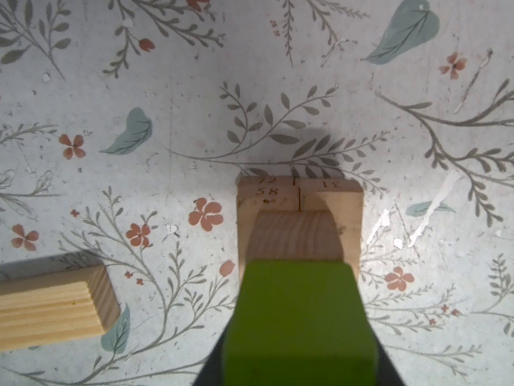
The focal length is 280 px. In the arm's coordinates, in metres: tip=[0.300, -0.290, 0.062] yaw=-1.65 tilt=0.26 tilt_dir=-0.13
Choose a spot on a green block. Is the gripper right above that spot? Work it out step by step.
Green block: pixel (298, 336)
Spot straight below the gripper: (292, 242)
Offset right in the picture ≈ 0.000 m
Offset up in the picture ≈ 0.022 m, after correcting for the viewing angle (in raw pixels, the point is below the landing spot)
Picture right, in the arm's axes = (cos(yaw), sin(yaw)) = (cos(-1.65), sin(-1.65)) = (-0.079, -0.997)
Picture up, in the arm's axes = (-sin(yaw), cos(yaw)) = (0.997, -0.079)
Move = offset right × picture right + offset up × picture up = 0.000 × (-0.079, -0.997) + 0.022 × (0.997, -0.079) = (0.022, -0.002) m
Goal = tip + move = (0.300, -0.290) + (0.022, -0.002) = (0.322, -0.292) m
Length of the move = √(0.022² + (-0.002)²) = 0.022 m
Lined up (within 0.02 m)? 0.022 ≥ 0.02, so no
